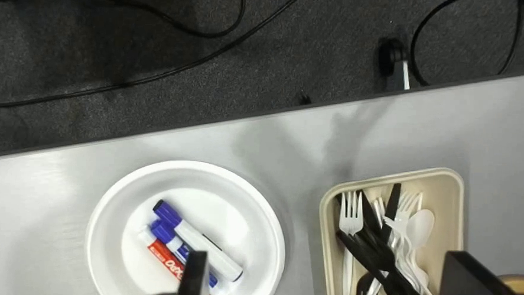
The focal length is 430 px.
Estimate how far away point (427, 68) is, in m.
1.15
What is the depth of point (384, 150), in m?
0.48
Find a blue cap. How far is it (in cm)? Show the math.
Pixel: (165, 212)
Edge pixels: (156, 203), (178, 225)
Size in pixels = sqrt((178 - 156)^2 + (225 - 203)^2) = 31 px
Physical size ≈ 3.4 cm
Distance = focal length * physical size / size in pixels = 430 * 3.4 / 31 = 47.2 cm
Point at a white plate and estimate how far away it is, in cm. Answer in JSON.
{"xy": [217, 201], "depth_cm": 48.8}
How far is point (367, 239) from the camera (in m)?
0.49
